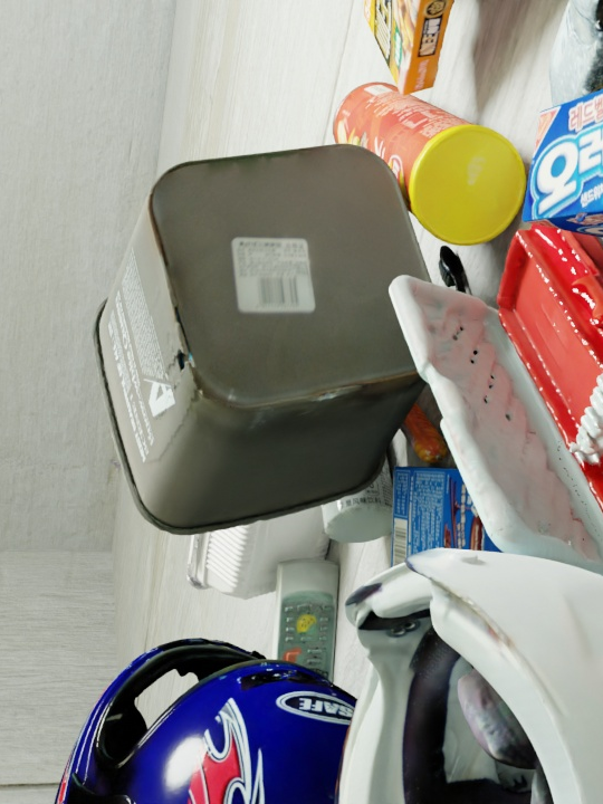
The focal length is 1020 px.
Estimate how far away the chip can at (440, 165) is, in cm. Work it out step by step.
Edge pixels: (360, 85), (506, 229)
Physical span across the view ≈ 13.9 cm
Span in pixels = √((506 - 360)² + (229 - 85)²) = 205 px
Distance = focal length · physical span / span in pixels = 1020 · 13.9 / 205 = 69.2 cm
